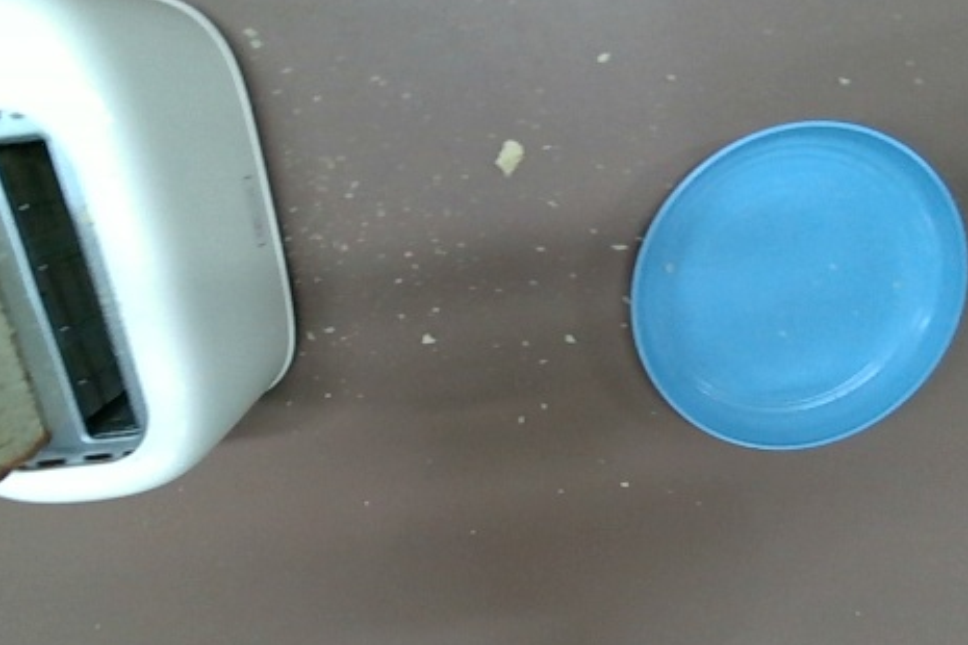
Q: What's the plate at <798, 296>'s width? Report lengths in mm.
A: 198 millimetres.
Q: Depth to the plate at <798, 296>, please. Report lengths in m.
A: 0.49 metres.
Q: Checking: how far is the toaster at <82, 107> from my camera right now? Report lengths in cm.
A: 31 centimetres.
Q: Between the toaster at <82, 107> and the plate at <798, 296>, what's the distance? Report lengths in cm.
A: 39 centimetres.
